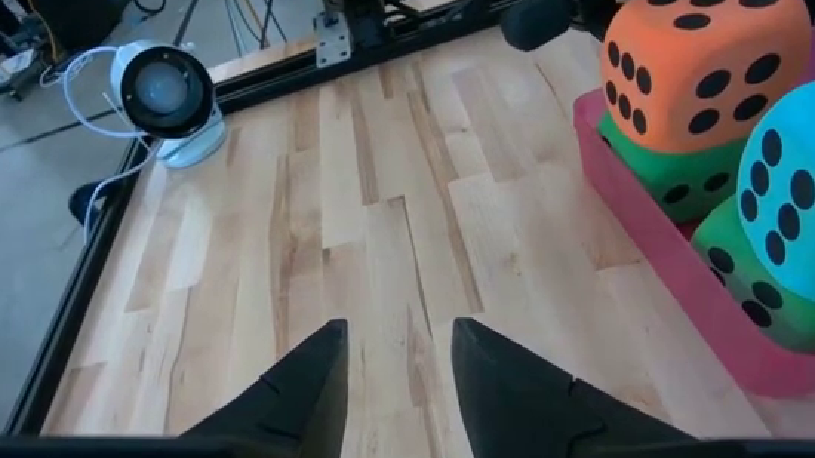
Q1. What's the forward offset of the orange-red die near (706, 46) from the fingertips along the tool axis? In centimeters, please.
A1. 18.2

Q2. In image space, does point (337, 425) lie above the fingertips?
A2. no

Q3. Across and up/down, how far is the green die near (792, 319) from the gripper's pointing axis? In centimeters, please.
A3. right by 20.6 / down by 5.8

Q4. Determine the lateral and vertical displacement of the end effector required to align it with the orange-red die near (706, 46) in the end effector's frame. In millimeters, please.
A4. right by 176 / up by 72

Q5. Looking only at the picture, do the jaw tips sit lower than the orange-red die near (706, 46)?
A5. yes

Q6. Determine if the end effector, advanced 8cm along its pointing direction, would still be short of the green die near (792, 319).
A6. yes

